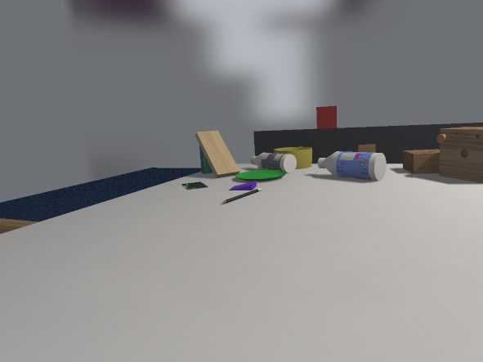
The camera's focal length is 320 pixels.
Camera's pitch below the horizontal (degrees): 11
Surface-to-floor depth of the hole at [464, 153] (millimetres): 13
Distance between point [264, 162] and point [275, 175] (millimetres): 98
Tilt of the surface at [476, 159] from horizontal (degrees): 90
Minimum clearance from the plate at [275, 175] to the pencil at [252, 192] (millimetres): 91
